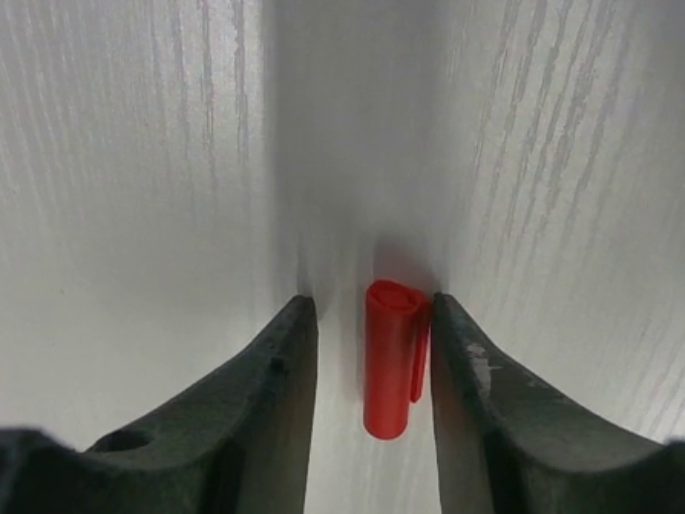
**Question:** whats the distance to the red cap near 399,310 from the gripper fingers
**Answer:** Approx. 1 centimeter

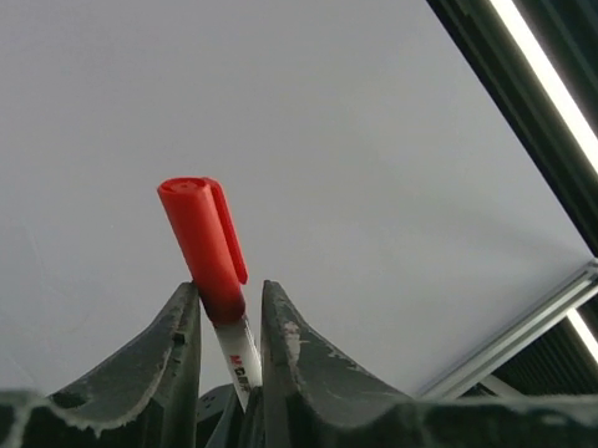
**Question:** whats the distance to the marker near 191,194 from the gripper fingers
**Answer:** Approx. 4 centimeters

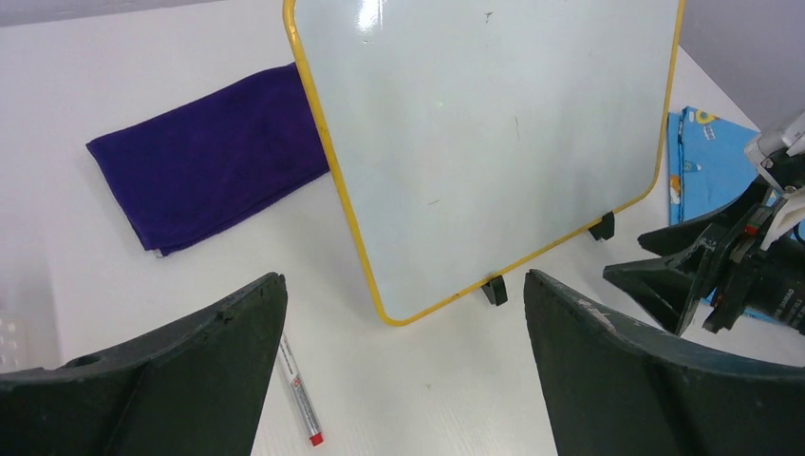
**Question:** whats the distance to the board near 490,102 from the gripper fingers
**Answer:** Approx. 21 centimeters

